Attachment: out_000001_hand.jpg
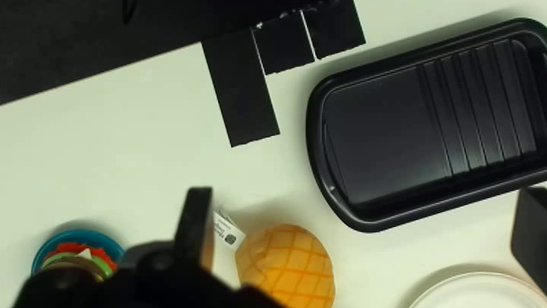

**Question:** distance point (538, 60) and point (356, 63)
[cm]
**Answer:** 16.9 cm.

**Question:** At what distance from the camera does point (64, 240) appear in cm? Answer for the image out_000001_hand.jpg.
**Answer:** 53.6 cm.

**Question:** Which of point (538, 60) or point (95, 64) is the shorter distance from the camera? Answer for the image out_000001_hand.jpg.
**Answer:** Point (538, 60).

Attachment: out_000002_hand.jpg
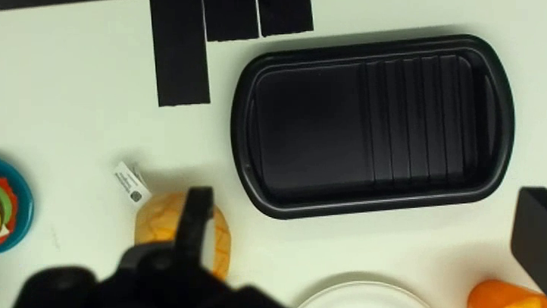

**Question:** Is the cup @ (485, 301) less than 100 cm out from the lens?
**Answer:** Yes.

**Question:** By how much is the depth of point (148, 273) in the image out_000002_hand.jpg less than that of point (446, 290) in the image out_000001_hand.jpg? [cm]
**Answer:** 45.7 cm.

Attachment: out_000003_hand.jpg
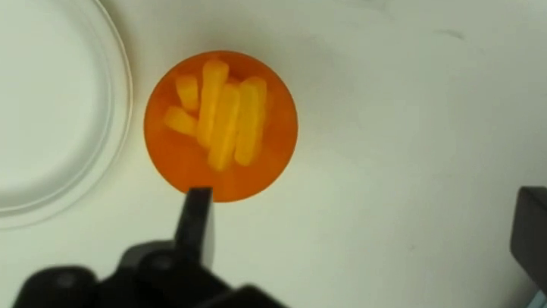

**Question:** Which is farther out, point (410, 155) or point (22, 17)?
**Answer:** Point (410, 155).

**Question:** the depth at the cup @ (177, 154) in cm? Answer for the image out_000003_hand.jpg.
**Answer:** 29.8 cm.

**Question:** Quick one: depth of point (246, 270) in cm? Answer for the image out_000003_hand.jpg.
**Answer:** 39.1 cm.

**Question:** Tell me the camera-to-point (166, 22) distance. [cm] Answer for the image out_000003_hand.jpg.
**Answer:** 34.3 cm.

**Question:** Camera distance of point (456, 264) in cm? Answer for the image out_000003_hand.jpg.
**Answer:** 40.6 cm.

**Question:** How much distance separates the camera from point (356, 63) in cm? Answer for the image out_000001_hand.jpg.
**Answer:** 54.2 cm.

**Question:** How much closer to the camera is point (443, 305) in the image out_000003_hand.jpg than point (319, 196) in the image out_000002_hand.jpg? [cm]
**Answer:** 11.3 cm.

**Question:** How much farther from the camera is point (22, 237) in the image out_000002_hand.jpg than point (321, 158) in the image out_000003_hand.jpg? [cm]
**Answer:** 15.2 cm.

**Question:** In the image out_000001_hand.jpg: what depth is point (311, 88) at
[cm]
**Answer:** 54.4 cm.

